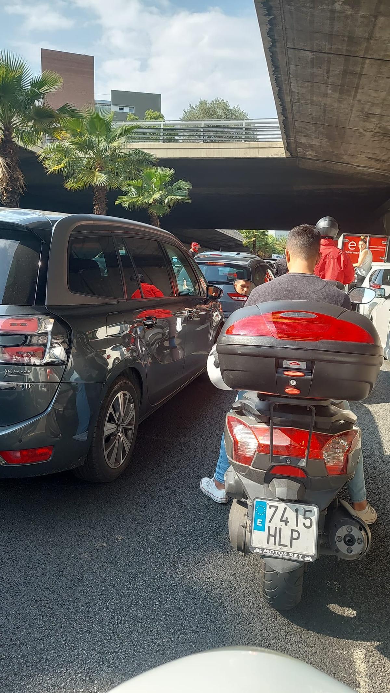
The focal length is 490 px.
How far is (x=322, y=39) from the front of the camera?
1266 cm

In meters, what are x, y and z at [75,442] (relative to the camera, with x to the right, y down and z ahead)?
(-0.74, 0.60, 3.02)

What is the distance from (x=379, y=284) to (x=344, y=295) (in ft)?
26.9

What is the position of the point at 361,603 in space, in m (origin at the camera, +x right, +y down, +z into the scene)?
(0.83, 1.28, 2.42)

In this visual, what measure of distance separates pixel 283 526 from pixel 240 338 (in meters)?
0.82

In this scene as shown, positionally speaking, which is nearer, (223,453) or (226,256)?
(223,453)

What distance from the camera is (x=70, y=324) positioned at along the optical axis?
2912mm

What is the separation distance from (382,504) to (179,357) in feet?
7.12

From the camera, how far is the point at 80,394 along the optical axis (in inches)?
118

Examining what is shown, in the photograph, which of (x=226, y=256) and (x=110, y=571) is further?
(x=226, y=256)

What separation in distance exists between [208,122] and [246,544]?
27.9m

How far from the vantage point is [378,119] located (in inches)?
667

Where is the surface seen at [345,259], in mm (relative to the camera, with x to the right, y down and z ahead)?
(1678, -976, 5430)

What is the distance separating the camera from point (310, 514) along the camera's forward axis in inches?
81.3

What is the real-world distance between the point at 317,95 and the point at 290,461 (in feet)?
56.4

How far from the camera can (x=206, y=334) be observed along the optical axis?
18.4 ft

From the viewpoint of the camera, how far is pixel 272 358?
6.52 feet

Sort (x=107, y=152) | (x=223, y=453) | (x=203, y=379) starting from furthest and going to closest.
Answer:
(x=107, y=152) > (x=203, y=379) > (x=223, y=453)

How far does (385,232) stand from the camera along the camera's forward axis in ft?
96.3

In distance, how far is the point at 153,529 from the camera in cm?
298

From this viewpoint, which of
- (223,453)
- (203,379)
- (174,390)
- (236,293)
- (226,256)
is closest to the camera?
(223,453)

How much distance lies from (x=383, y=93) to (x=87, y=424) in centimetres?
1583

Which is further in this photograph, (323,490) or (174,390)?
(174,390)
